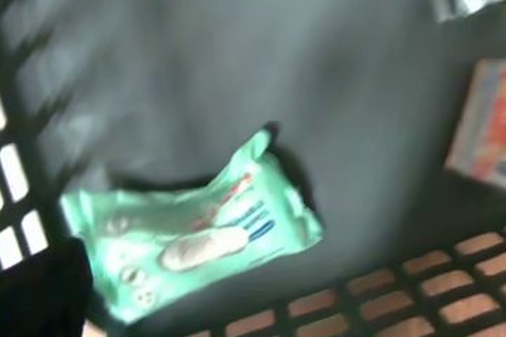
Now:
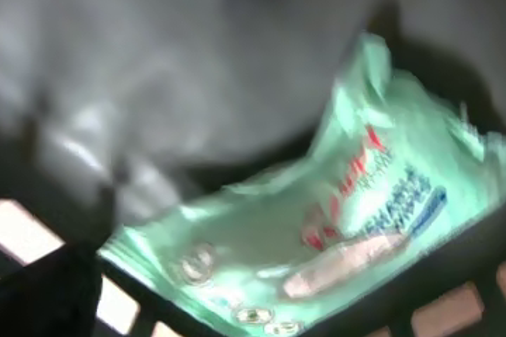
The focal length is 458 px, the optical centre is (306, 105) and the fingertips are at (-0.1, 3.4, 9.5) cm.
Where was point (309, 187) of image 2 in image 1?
[200, 204]
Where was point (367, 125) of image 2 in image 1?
[245, 172]
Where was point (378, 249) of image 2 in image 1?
[229, 243]
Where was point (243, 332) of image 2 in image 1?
[116, 295]
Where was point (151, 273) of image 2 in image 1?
[83, 224]
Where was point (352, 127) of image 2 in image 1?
[237, 172]
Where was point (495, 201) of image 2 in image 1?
[299, 246]
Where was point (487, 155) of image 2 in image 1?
[301, 216]
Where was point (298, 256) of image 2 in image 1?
[184, 231]
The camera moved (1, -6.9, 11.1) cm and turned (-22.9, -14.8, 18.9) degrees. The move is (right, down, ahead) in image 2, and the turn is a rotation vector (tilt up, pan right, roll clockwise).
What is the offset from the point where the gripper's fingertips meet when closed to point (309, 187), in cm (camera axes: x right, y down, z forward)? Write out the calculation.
In image 1: (200, 204)
Lens distortion: small
Corrected for the turn = (200, 204) rotated by (22.9, 14.8, -18.9) degrees = (327, 29)
Disparity in y = 29 - 187 = -158 px
Pixels from centre = 29 - 105 = -76 px
Depth = (focal length * move down - pixels from centre * move ahead) / disparity = (458 * (-6.9) - (-76) * 11.1) / (-158) = (-3160.2 - (-843.6)) / (-158) = -2316.6 / (-158) = 14.7 cm
Right of the camera = (x - centre x) * depth / focal length = (309 - 306) * 14.7 / 458 = 0.1 cm
Down from the camera = (y - centre y) * depth / focal length = (187 - 105) * 14.7 / 458 = 2.6 cm
Offset = (right, down, depth) - fingertips = (0.1, 2.6, 14.7) - (-0.1, 3.4, 9.5) = (0.2, -0.8, 5.2) cm
Between the fingers? no
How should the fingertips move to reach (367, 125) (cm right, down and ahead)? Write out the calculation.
In image 1: (245, 172)
Lens distortion: small
Corrected for the turn = (245, 172) rotated by (22.9, 14.8, -18.9) degrees = (358, -15)
Disparity in y = -15 - 125 = -140 px
Pixels from centre = -15 - 105 = -120 px
Depth = (focal length * move down - pixels from centre * move ahead) / disparity = (458 * (-6.9) - (-120) * 11.1) / (-140) = (-3160.2 - (-1332)) / (-140) = -1828.2 / (-140) = 13.1 cm
Right of the camera = (x - centre x) * depth / focal length = (367 - 306) * 13.1 / 458 = 1.7 cm
Down from the camera = (y - centre y) * depth / focal length = (125 - 105) * 13.1 / 458 = 0.6 cm
Offset = (right, down, depth) - fingertips = (1.7, 0.6, 13.1) - (-0.1, 3.4, 9.5) = (1.8, -2.8, 3.6) cm
Between the fingers? no
